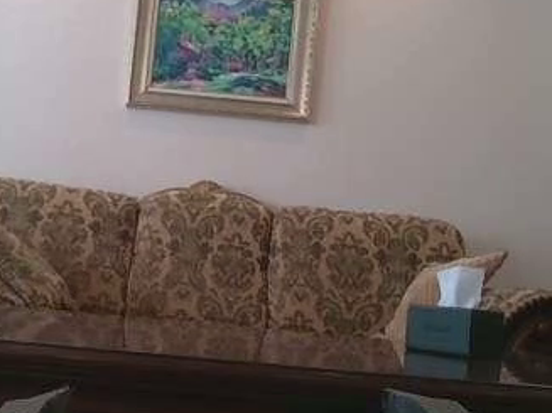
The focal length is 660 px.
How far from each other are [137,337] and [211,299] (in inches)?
60.85

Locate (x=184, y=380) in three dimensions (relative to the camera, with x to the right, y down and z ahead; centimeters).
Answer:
(-9.9, 18.8, 69.8)

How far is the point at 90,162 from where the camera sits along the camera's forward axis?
8.870ft

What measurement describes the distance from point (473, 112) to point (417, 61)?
31.7cm

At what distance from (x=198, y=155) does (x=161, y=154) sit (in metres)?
0.155

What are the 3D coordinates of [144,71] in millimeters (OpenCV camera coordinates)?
(-559, -568, 2773)

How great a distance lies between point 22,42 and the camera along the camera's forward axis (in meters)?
2.730

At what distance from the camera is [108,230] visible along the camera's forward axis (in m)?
2.396

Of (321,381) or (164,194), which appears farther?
(164,194)

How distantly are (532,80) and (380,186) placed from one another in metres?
0.800

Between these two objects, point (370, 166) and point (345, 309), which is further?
point (370, 166)

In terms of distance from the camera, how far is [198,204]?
97.98 inches

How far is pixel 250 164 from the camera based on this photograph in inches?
109.65

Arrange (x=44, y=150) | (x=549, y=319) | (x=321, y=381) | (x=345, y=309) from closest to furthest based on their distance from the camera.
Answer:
(x=321, y=381) → (x=549, y=319) → (x=345, y=309) → (x=44, y=150)

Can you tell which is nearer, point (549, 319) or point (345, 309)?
point (549, 319)

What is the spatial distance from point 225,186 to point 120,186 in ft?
1.430

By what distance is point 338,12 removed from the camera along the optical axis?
291.1 cm

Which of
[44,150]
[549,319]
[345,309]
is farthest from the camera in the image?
[44,150]

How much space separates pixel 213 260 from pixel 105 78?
951 mm

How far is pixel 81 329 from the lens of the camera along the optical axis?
885mm

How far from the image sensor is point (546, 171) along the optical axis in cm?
292.6

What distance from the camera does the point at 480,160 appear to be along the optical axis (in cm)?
289.8

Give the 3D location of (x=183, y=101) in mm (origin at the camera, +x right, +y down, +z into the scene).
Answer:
(-395, -438, 2777)
